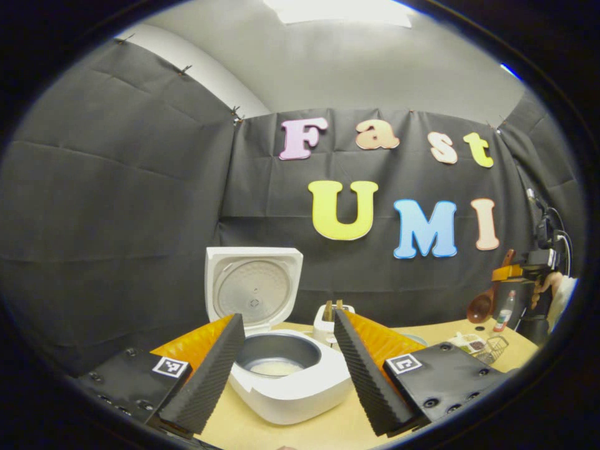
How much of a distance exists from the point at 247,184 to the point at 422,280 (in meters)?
1.172

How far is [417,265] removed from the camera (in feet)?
2.844

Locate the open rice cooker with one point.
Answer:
(284, 375)

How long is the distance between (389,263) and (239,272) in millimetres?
755

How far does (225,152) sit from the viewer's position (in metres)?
1.220

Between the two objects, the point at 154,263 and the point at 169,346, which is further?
the point at 154,263

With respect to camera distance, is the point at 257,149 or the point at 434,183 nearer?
the point at 434,183

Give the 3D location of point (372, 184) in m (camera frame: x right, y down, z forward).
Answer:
(0.384, -0.245, 0.987)

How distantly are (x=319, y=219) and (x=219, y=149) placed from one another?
838 mm

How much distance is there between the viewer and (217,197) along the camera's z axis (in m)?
1.148

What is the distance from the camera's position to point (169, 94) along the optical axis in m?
0.673

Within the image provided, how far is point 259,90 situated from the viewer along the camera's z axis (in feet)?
7.938

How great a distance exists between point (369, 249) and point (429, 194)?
482 mm

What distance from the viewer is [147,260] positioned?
66.6 cm

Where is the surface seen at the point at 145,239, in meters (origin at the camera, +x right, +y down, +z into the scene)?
(-0.662, 0.070, 0.667)

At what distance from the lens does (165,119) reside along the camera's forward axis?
70.3cm

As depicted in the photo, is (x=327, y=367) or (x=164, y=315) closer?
(x=327, y=367)

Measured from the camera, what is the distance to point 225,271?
16.76 inches
